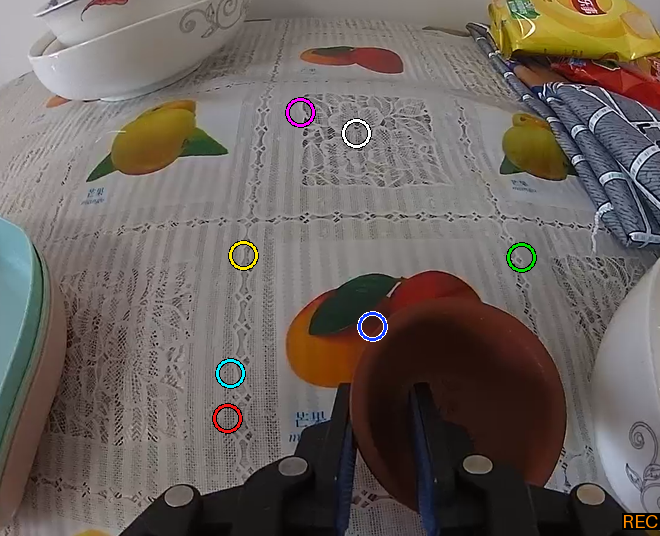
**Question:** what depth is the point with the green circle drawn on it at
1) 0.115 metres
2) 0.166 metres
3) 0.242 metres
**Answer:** 2) 0.166 metres

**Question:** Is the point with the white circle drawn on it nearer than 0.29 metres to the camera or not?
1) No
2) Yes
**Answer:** 2) Yes

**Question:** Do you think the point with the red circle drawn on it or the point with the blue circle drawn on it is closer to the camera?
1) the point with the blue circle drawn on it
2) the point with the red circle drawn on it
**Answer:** 2) the point with the red circle drawn on it

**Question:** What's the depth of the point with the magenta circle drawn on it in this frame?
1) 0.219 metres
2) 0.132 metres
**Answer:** 1) 0.219 metres

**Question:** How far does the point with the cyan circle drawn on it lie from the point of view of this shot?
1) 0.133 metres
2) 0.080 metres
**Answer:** 1) 0.133 metres

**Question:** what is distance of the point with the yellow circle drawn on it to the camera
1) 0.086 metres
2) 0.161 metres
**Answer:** 2) 0.161 metres

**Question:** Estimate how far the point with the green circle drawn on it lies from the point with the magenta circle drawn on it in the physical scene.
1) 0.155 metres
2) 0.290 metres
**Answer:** 1) 0.155 metres

